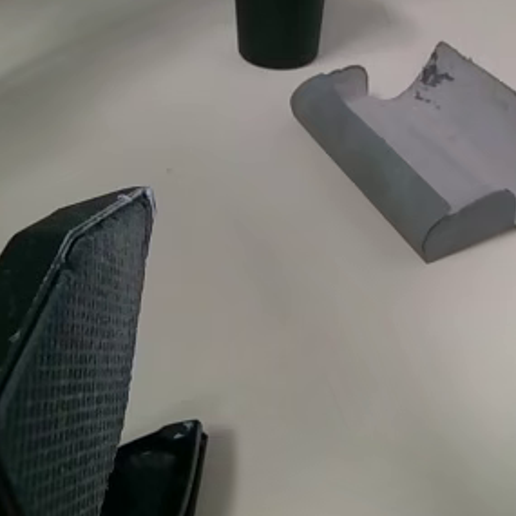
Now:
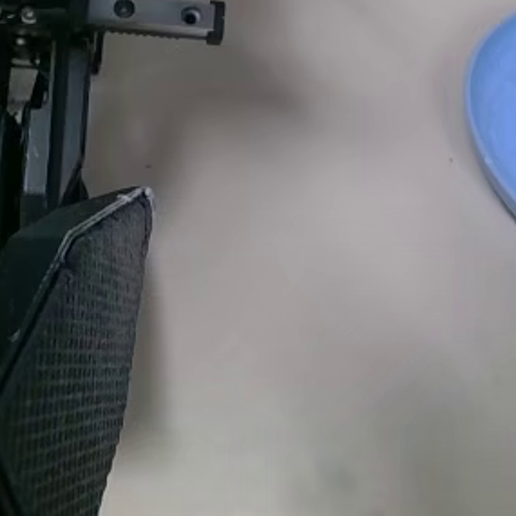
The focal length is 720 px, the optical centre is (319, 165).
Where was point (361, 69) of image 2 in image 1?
[461, 370]
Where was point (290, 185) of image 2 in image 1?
out of view
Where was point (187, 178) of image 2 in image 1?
[240, 500]
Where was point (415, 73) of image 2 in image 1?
out of view
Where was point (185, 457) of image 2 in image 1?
out of view
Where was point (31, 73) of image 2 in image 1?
hidden
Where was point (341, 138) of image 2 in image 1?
[428, 465]
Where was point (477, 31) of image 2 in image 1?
out of view
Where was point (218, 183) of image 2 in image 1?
[274, 513]
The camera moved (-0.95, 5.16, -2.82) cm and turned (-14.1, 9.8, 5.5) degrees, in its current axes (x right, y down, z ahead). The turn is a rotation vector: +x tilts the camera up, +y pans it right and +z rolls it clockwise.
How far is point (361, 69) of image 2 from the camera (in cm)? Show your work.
Same point in image 1: (461, 370)
Lens distortion: small
Corrected for the turn = (461, 370) rotated by (14.1, -9.8, -5.5) degrees = (342, 177)
Disparity in y = 177 − 69 = 108 px
Pixels from centre = 177 − 165 = 12 px
Depth = (focal length × move down − pixels from centre × move ahead) / disparity = (720 × 5.16 − 12 × (-2.82)) / 108 = (3715.2 − (-33.84)) / 108 = 3749.04 / 108 = 34.7 cm
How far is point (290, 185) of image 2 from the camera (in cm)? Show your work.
Same point in image 1: out of view, so can't triangulate
Estimated depth ≈ 28.7 cm
